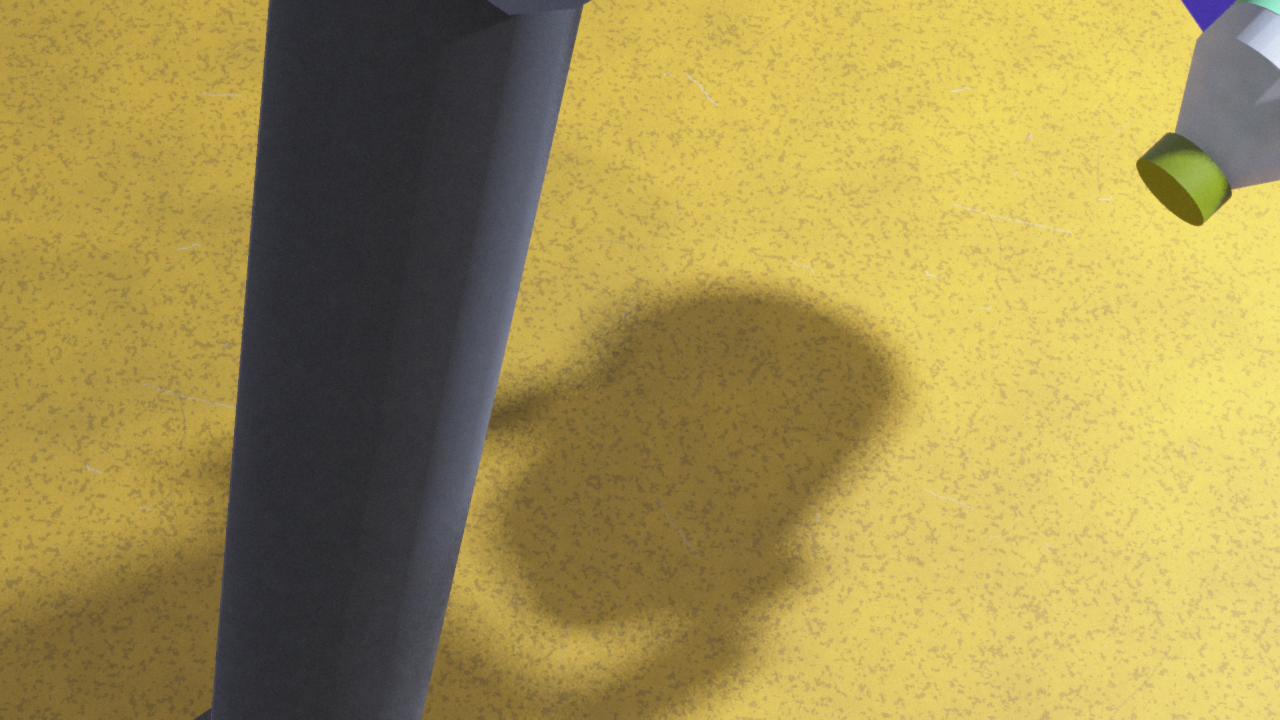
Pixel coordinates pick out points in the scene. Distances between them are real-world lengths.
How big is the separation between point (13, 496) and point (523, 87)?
52.4cm

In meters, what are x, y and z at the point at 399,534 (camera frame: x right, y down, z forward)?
(-0.047, 0.034, 0.414)

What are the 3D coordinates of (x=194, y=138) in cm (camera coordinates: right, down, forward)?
(-19.1, -9.5, 91.1)

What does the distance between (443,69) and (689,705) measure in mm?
493

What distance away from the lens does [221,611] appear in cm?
46.5

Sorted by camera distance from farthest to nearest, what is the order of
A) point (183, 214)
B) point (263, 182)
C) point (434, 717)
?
point (183, 214) → point (434, 717) → point (263, 182)

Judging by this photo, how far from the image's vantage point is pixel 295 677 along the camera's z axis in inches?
17.78

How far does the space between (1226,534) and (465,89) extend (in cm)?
59.9

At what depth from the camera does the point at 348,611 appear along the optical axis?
0.43 meters

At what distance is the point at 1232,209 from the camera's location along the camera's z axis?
0.96 m

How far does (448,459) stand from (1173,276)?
59.2 centimetres

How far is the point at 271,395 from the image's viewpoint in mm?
389

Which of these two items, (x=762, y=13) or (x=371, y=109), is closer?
(x=371, y=109)

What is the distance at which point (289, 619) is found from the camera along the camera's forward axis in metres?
0.44

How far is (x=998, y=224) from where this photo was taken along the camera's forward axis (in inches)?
36.80

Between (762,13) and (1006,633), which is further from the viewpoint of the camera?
(762,13)

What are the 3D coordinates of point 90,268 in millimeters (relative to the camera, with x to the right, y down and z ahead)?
(-223, -37, 865)

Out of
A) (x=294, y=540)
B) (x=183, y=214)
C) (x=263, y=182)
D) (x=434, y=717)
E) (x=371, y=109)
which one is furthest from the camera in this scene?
(x=183, y=214)

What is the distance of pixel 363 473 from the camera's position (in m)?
0.40

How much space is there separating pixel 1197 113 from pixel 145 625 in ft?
1.34

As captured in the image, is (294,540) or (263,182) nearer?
(263,182)

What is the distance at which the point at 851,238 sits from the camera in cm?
92.0

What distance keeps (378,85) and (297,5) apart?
17mm
